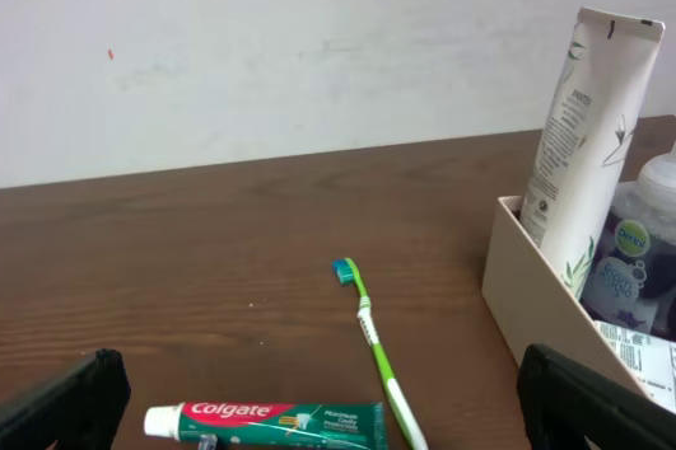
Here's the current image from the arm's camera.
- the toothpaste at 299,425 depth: 9.6in.
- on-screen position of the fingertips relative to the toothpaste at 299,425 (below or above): Above.
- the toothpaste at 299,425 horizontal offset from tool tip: Left: 0.3in.
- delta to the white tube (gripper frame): Right: 5.8in, up: 0.8in, forward: 5.8in.
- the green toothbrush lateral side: Right.
